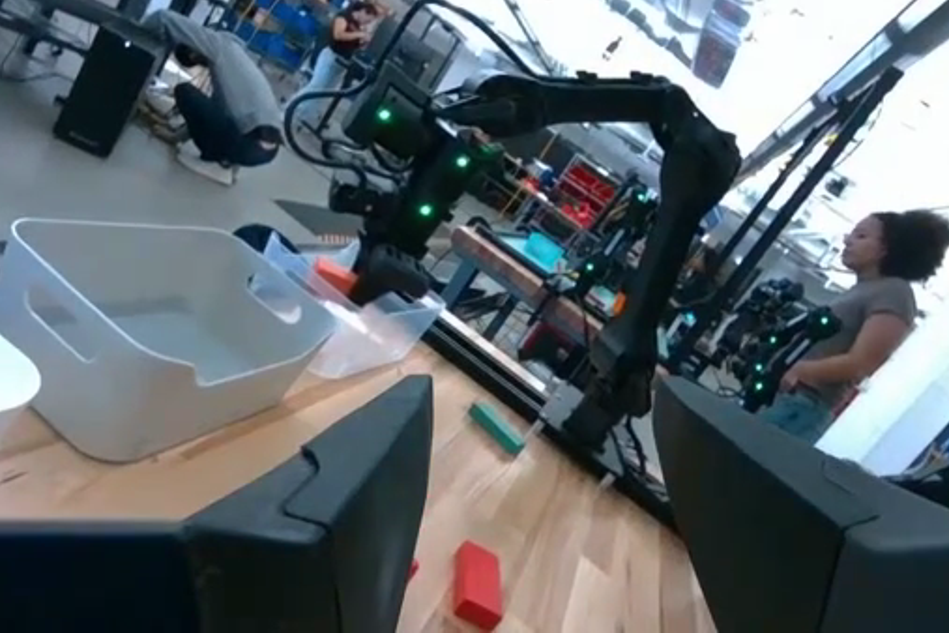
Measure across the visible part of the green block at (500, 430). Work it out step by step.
Physical size ≈ 7.4 cm
Opposite edges: (474, 404), (520, 450)
Size in the image = √((520 − 474)² + (450 − 404)²) = 65 px
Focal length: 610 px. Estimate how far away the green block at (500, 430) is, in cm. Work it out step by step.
Depth = focal length × physical size / size in the image = 610 × 7.4 / 65 = 69.4 cm
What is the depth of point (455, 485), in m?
0.540
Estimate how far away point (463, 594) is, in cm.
40.2
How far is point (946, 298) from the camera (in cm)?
376.6
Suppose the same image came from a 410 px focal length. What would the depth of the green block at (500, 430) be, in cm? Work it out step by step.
Depth = focal length × physical size / size in the image = 410 × 7.4 / 65 = 46.7 cm
